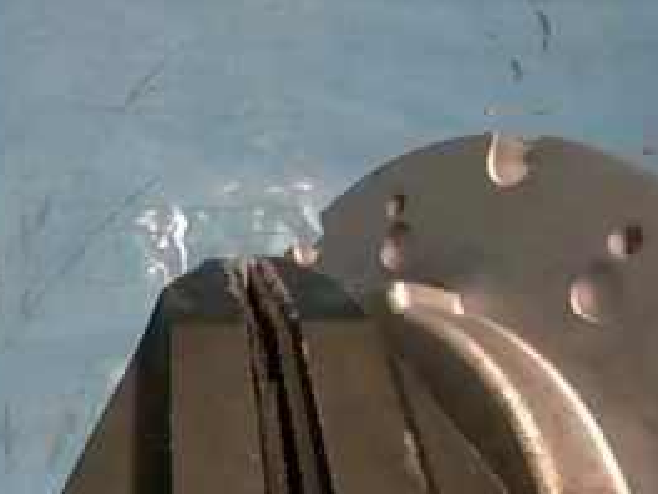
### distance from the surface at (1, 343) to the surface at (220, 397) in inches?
6.5

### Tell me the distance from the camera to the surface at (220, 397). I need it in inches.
2.9

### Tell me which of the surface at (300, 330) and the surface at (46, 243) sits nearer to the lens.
surface at (300, 330)

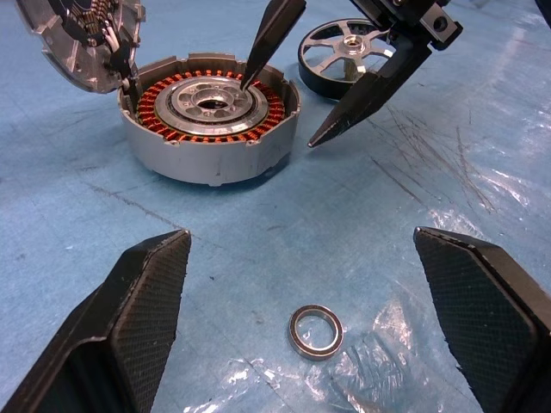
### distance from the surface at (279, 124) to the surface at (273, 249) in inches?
2.4

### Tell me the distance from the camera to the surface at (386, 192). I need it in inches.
7.5

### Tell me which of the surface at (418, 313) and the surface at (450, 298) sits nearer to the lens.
surface at (450, 298)

